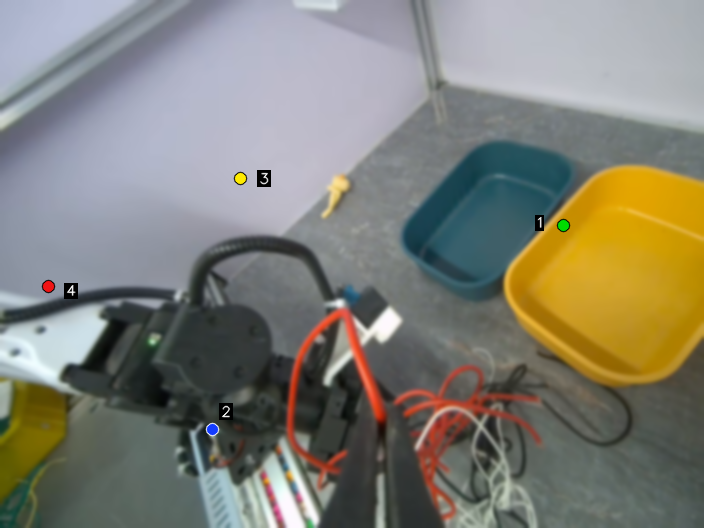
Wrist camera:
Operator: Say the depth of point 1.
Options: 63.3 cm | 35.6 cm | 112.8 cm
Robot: 35.6 cm
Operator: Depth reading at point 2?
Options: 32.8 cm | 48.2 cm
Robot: 48.2 cm
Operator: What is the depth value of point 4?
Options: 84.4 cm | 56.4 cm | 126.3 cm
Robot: 56.4 cm
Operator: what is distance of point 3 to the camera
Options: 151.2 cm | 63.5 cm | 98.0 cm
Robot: 63.5 cm
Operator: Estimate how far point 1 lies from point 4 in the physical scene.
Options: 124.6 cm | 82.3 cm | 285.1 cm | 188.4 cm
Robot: 82.3 cm
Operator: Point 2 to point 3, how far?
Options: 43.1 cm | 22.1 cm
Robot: 43.1 cm
